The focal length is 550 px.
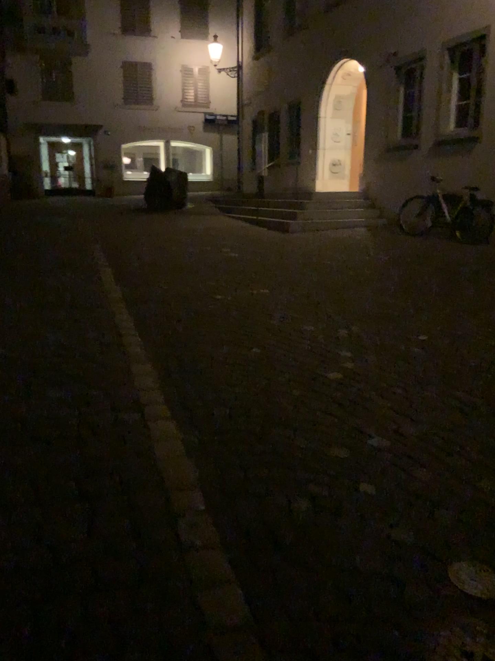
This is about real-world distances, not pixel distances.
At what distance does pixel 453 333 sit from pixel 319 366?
1387 mm

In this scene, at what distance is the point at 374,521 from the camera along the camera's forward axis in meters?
2.12

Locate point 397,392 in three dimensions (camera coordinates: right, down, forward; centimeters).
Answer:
(90, 41, 329)

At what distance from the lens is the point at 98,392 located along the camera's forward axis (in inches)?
125

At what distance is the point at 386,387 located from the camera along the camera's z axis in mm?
3363

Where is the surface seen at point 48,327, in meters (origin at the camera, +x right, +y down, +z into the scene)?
(-1.55, 0.04, 4.31)

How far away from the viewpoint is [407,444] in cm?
269

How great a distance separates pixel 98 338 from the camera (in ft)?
13.6

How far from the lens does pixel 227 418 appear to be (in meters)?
2.95

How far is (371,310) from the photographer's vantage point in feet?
16.3

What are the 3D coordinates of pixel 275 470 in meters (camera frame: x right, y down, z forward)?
(0.13, 0.66, 2.46)

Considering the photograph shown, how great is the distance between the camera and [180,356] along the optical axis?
12.7ft

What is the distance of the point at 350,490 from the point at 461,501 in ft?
1.46

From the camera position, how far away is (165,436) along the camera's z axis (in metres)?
2.71

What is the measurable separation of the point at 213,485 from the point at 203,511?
20 centimetres
